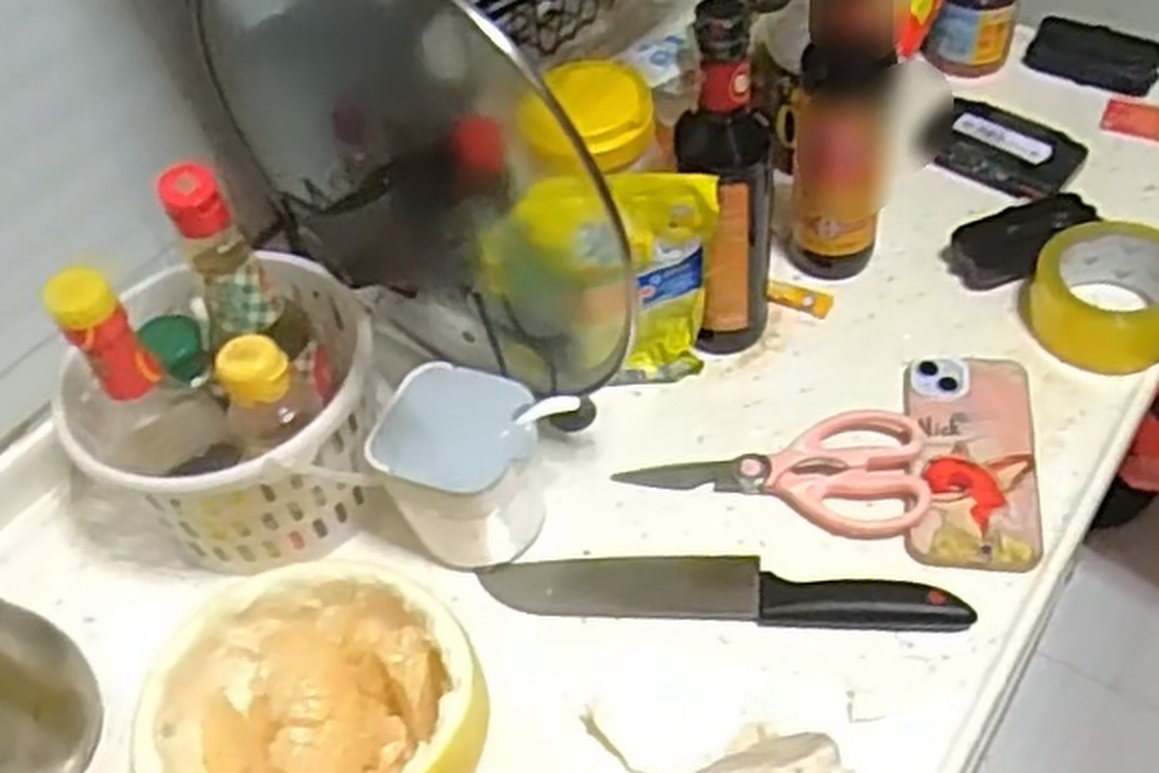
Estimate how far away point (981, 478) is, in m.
0.694
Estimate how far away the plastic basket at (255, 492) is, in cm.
65.7
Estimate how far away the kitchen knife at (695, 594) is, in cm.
64.9
